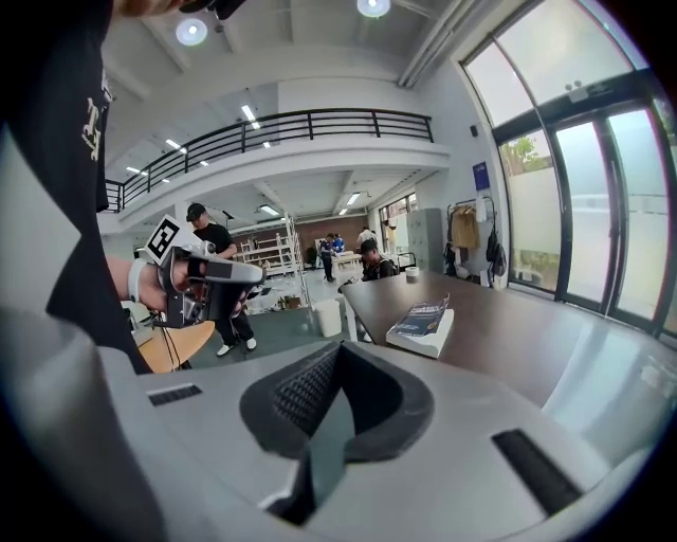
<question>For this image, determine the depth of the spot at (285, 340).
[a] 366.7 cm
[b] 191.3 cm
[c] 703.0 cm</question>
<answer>b</answer>
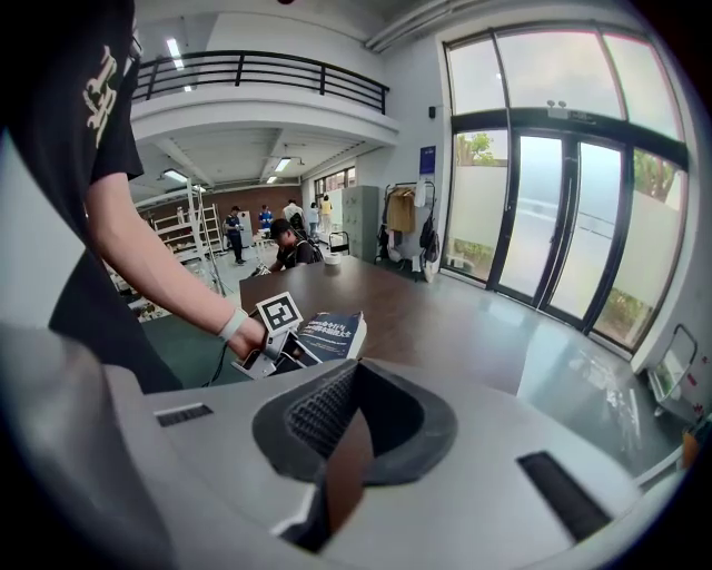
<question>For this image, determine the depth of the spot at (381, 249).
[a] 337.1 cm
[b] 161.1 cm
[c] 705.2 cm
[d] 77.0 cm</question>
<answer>a</answer>
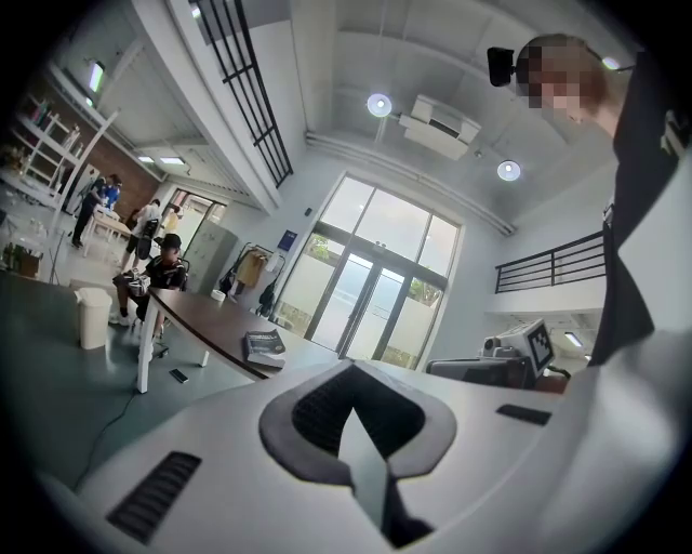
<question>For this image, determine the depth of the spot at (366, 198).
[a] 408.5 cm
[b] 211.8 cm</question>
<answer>a</answer>
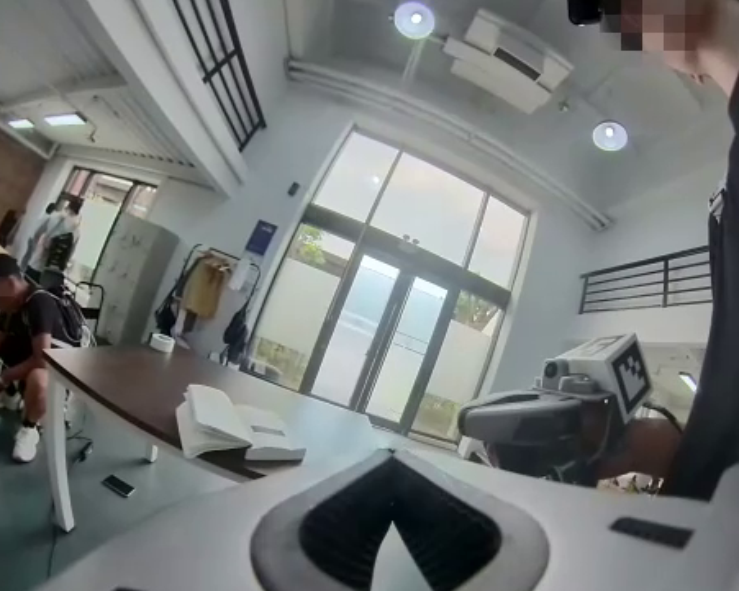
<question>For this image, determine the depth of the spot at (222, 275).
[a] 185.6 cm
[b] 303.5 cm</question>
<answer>b</answer>
